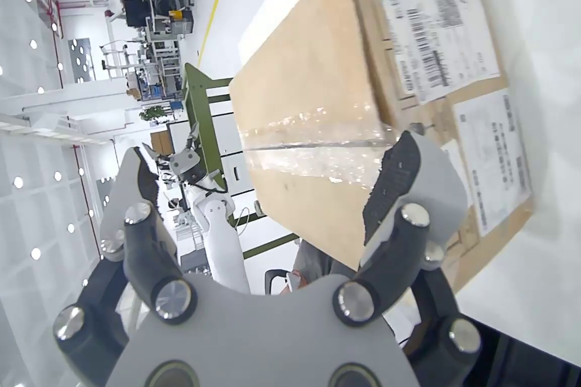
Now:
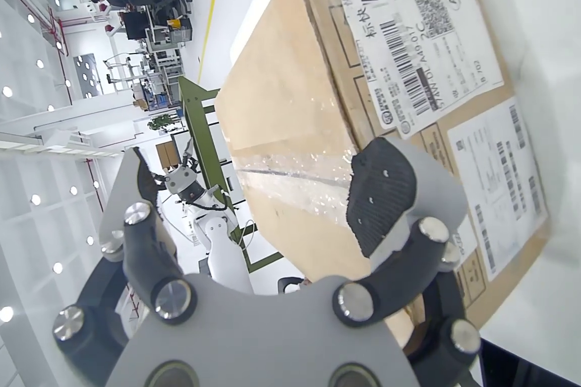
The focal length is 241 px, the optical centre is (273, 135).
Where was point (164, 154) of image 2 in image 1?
[158, 142]
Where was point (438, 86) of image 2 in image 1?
[448, 67]
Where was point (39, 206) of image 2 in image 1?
[20, 189]
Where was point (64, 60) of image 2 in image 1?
[58, 42]
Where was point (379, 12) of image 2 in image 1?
[406, 0]
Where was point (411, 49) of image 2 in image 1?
[429, 34]
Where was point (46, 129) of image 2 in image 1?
[35, 111]
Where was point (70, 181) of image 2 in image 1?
[55, 166]
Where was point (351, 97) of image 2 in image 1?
[383, 64]
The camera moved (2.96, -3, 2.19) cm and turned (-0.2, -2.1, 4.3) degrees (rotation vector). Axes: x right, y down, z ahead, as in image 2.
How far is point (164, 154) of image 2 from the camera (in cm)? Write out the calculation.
Match in image 1: (158, 142)
Lens distortion: small
Without the rotation = (158, 142) rotated by (0.2, 2.1, -4.3) degrees = (169, 149)
Shift in x = 169 - 164 = 5 px, too small to triangulate
Depth: about 189.3 cm
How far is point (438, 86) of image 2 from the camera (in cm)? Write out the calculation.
Match in image 1: (448, 67)
Lens distortion: too large to triangulate
Depth: about 13.8 cm
